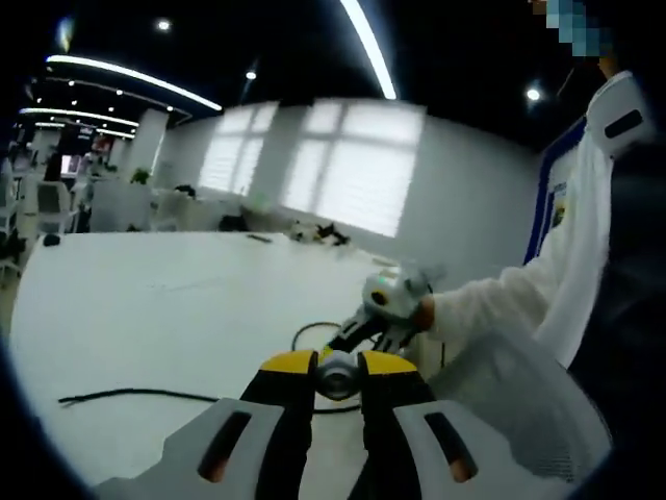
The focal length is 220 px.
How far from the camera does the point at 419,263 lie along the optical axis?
2452 mm

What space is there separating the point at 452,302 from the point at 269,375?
31.8cm

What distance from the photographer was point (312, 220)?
2884 mm

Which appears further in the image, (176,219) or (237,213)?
(176,219)

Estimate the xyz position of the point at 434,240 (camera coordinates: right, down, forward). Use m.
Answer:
(1.137, -0.141, 2.361)

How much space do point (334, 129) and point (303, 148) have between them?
0.52 m

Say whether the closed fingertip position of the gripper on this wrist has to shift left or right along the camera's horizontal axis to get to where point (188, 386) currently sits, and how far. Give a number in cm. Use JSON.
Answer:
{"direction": "left", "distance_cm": 22.3}

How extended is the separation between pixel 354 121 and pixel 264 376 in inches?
121.76

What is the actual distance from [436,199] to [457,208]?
27.0 centimetres

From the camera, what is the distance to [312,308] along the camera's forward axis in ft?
2.11

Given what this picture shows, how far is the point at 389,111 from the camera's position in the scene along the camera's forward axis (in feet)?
7.86

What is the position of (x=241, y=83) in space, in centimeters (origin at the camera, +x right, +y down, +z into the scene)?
(-163.3, -293.8, 275.9)

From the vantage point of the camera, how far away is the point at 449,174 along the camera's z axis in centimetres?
222.2

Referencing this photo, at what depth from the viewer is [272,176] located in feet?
10.02

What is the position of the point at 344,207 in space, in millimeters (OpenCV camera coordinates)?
(117, -556, 2717)

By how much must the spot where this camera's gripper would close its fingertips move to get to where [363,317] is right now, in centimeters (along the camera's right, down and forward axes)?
(3.7, 3.4, 19.1)

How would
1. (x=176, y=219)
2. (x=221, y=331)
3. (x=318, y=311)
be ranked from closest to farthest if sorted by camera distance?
1. (x=221, y=331)
2. (x=318, y=311)
3. (x=176, y=219)

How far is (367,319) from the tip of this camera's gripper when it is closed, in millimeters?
194

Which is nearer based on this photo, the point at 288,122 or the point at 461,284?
the point at 461,284

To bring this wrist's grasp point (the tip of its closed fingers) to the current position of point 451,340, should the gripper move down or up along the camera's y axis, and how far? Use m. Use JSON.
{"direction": "down", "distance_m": 0.086}

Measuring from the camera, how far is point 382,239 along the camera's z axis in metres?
2.59

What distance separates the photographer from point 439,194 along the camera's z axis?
7.509 ft

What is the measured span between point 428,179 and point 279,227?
1.95 metres

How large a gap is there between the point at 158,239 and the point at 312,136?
2.59 meters

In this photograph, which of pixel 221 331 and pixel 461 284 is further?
pixel 461 284

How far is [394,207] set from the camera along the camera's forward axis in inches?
98.50

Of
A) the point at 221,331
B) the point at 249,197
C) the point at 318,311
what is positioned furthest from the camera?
the point at 249,197
